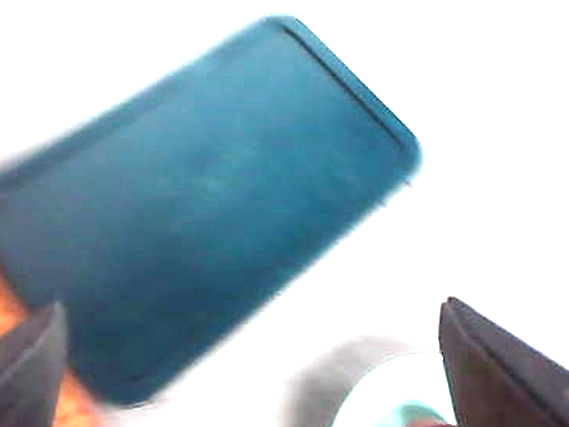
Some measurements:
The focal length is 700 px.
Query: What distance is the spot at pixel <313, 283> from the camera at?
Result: 43.8cm
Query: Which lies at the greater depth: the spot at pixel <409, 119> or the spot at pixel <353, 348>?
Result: The spot at pixel <409, 119>
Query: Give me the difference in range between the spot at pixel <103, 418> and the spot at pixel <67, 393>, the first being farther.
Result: 5.5cm
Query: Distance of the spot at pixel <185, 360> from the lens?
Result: 40.1cm
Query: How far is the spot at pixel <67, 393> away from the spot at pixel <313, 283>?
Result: 16.4cm
